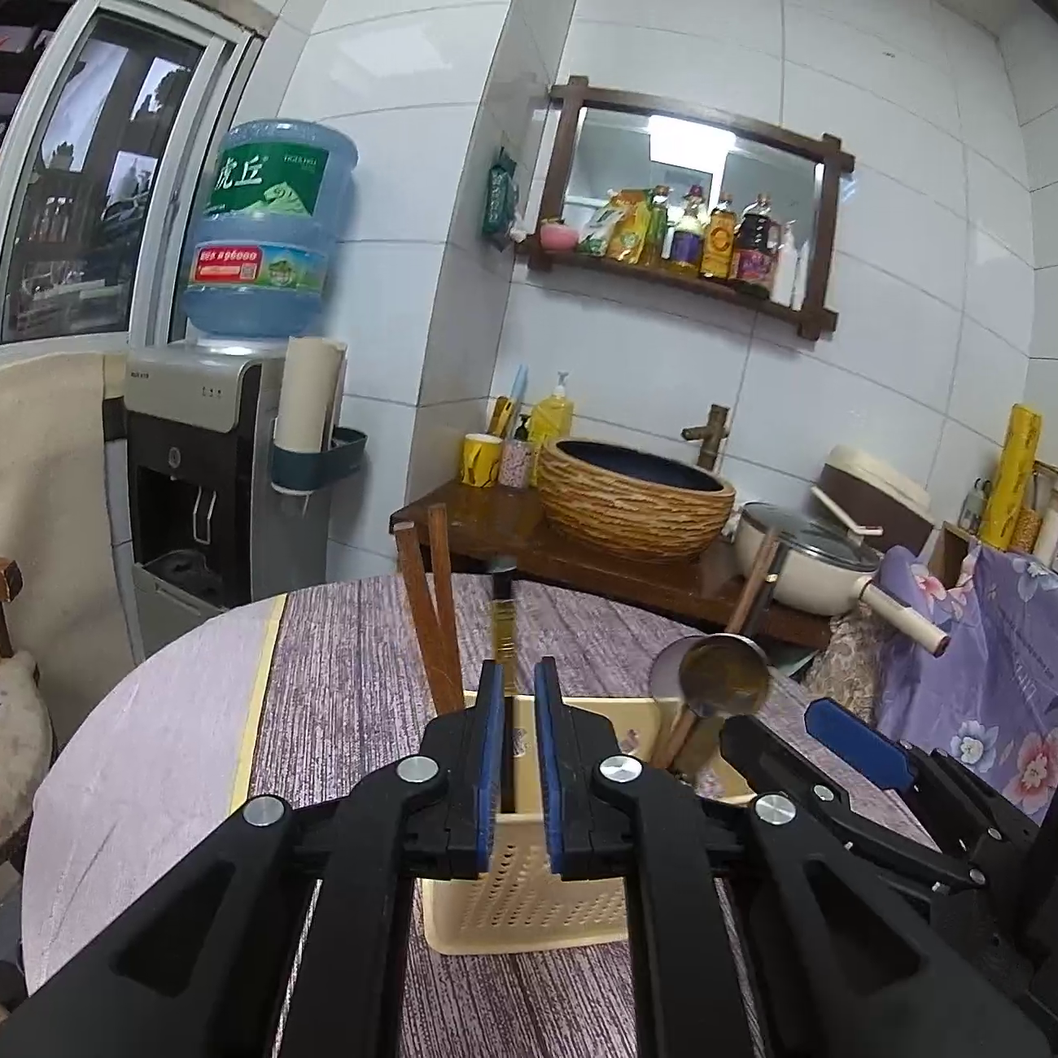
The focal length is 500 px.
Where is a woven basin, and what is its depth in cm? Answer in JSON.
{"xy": [628, 501], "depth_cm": 76.1}
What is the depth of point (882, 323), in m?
0.884
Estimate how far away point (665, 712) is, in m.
0.229
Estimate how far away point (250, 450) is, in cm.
64.9
